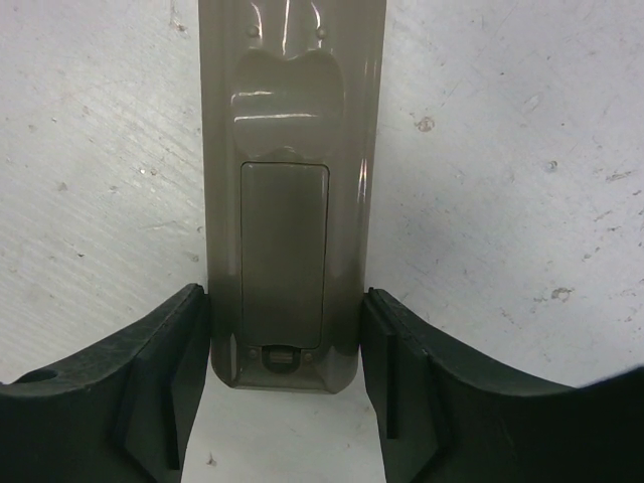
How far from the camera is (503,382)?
0.230 ft

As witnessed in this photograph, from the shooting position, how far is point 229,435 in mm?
176

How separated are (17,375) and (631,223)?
233mm

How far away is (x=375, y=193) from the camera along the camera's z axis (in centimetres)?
14.6

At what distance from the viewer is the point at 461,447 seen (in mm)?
66

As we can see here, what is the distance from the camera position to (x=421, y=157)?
0.469 ft

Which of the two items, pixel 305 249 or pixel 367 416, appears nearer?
pixel 305 249

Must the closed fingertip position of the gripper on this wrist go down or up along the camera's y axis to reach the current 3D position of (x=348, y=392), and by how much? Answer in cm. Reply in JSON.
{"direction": "down", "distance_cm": 4.1}

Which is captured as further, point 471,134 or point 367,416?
point 367,416

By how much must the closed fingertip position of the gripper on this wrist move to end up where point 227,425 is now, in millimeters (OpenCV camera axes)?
(-25, 56, 25)

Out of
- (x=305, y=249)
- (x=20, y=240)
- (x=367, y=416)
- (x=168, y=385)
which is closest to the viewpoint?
(x=168, y=385)

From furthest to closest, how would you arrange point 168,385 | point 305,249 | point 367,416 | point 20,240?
1. point 367,416
2. point 20,240
3. point 305,249
4. point 168,385

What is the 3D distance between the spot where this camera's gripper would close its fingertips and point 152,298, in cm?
5.0

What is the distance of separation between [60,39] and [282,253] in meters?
0.10

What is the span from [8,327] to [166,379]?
10.8 centimetres

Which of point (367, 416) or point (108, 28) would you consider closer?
point (108, 28)

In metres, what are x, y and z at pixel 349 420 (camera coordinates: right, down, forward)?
(0.011, 0.071, 0.174)

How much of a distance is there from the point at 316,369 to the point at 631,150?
0.12 meters

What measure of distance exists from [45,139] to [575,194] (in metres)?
0.18

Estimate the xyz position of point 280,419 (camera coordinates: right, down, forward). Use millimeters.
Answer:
(-17, 71, 173)

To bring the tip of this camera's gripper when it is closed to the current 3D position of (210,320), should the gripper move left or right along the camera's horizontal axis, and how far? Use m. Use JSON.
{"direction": "left", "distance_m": 0.023}

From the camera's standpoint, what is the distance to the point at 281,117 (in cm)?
11.8

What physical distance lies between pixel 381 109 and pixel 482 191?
0.04 m

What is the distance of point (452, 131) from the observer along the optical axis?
14.1 cm

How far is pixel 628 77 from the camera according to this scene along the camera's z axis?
137 millimetres

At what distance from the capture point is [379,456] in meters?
0.18

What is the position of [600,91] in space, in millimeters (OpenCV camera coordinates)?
(85, -46, 138)
